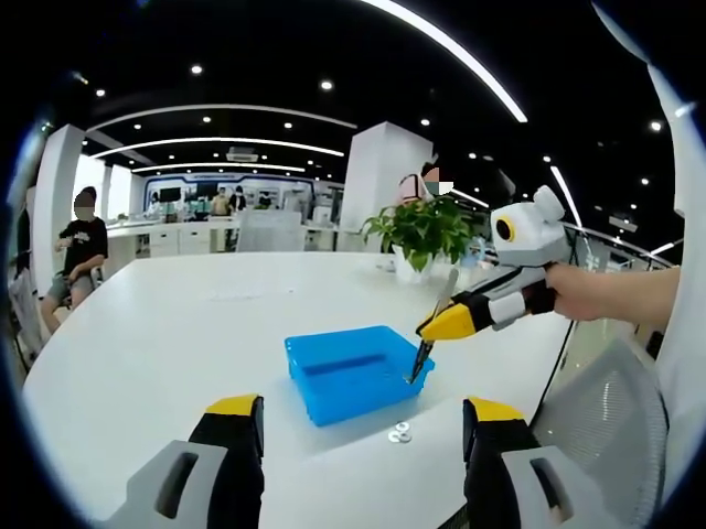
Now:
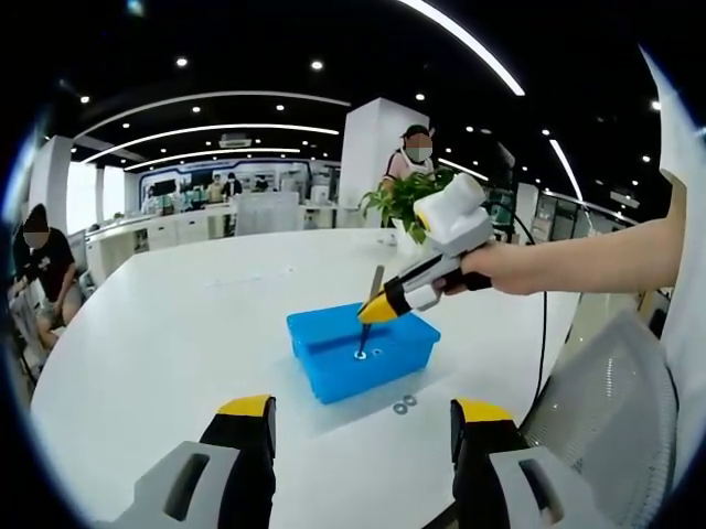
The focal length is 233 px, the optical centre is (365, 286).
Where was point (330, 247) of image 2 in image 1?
[330, 270]
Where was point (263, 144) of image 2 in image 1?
[269, 161]
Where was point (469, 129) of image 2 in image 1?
[472, 156]
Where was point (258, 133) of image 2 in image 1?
[265, 149]
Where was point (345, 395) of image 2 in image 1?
[340, 418]
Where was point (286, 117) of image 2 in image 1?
[293, 135]
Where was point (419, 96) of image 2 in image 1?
[424, 121]
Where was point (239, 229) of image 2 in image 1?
[241, 245]
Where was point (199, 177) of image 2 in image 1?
[204, 188]
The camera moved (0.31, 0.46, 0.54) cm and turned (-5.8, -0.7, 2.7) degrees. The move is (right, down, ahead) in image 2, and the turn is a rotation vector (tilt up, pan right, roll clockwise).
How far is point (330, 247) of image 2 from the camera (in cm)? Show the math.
Same point in image 1: (330, 270)
Lens distortion: small
Corrected for the turn = (330, 270) rotated by (5.8, 0.7, -2.7) degrees = (331, 248)
Parallax in x = 331 - 330 = 1 px, too small to triangulate
Depth by eye ≈ 86.0 cm
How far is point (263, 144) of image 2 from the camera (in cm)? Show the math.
Same point in image 1: (269, 161)
Lens distortion: too large to triangulate
Depth by eye ≈ 393.8 cm
